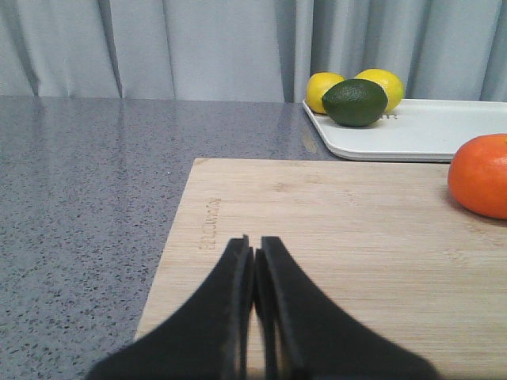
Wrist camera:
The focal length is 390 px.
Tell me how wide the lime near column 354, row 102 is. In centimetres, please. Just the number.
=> 7.7
